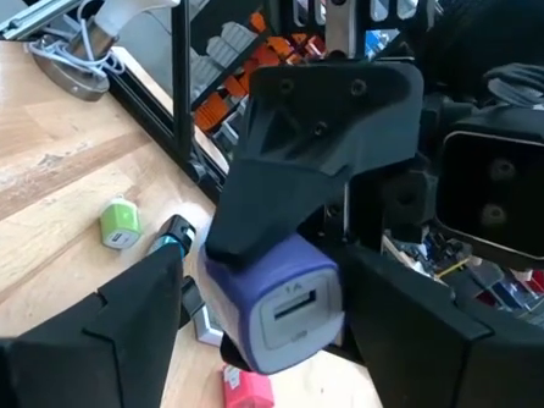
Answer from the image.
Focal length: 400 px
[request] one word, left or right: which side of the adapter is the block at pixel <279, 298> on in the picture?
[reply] right
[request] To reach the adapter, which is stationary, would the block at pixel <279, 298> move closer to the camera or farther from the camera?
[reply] farther
